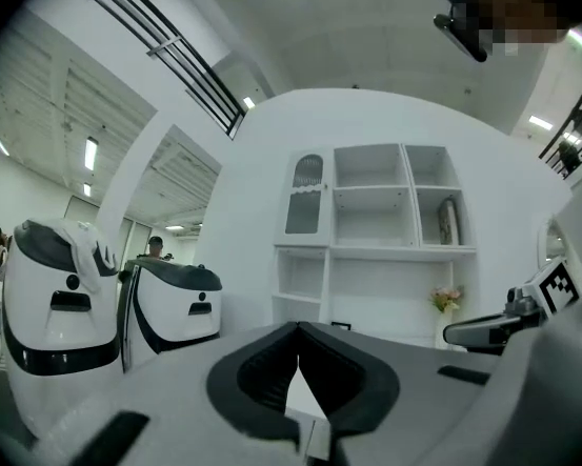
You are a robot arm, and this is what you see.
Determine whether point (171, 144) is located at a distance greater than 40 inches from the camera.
yep
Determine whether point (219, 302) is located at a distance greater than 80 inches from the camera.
nope
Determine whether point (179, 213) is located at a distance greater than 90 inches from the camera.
yep
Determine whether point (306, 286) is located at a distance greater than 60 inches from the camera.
nope
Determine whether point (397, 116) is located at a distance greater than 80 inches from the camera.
nope
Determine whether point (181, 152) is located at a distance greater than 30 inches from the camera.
yep
